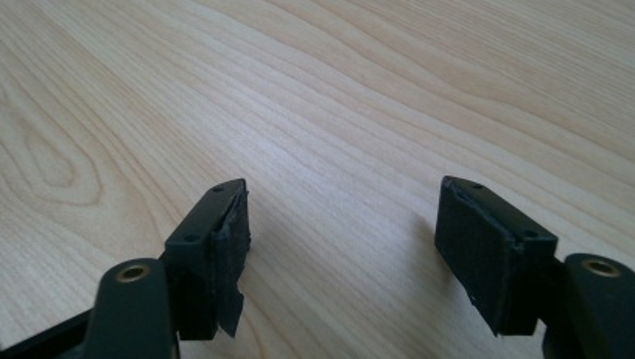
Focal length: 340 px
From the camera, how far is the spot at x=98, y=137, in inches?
From the lens, the spot at x=98, y=137 is about 5.0 in away.
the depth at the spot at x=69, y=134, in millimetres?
The camera sees the spot at x=69, y=134 at a depth of 129 mm.
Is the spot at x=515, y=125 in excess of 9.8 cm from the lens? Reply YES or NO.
YES.
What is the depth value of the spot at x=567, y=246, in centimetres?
The spot at x=567, y=246 appears at a camera distance of 10.6 cm.
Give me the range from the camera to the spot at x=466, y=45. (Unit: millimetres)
The spot at x=466, y=45 appears at a camera distance of 151 mm.
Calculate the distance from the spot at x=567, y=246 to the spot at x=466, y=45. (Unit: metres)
The spot at x=466, y=45 lies at a distance from the spot at x=567, y=246 of about 0.093 m.
